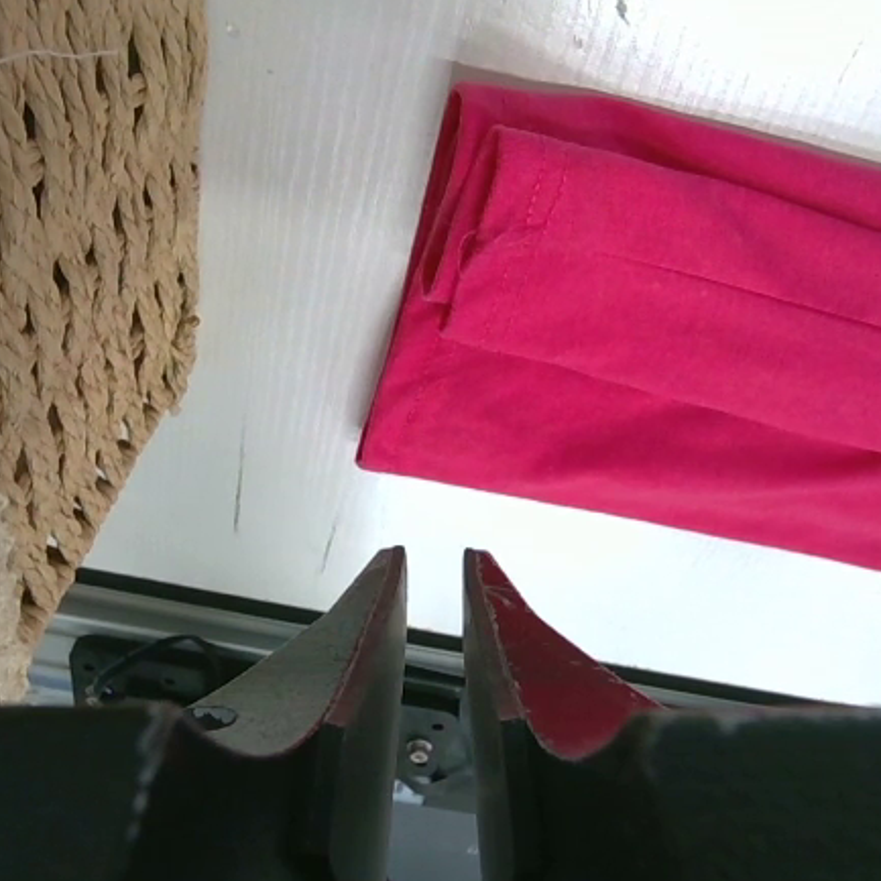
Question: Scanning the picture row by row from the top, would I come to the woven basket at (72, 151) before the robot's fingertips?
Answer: Yes.

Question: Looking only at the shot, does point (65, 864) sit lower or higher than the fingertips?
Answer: In the shot, point (65, 864) appears lower than the fingertips.

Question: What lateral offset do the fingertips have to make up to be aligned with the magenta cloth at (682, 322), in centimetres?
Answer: About 7.7 cm right.

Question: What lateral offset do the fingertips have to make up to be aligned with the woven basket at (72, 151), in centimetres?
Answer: About 7.0 cm left.

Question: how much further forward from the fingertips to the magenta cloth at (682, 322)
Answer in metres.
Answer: I'd say 0.111 m.

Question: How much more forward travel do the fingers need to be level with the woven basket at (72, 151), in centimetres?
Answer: Approximately 6.3 cm.

